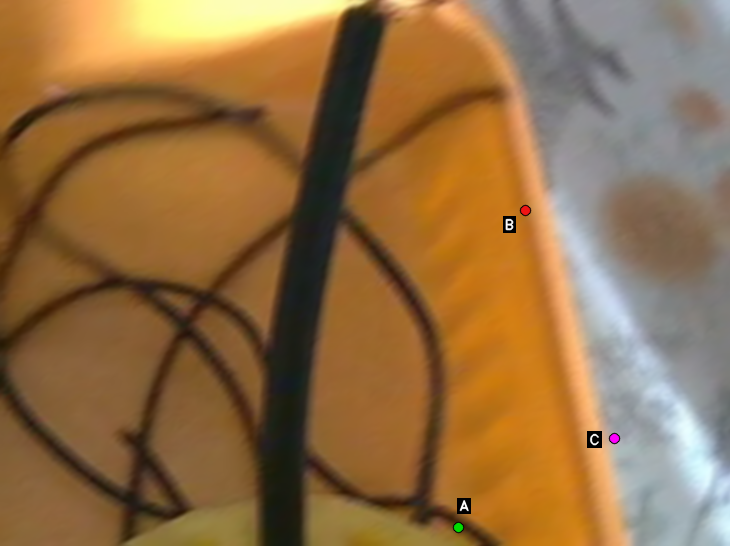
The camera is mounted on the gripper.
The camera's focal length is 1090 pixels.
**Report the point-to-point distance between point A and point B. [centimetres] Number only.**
8.7

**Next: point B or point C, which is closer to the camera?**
point B

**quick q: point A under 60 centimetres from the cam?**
Yes

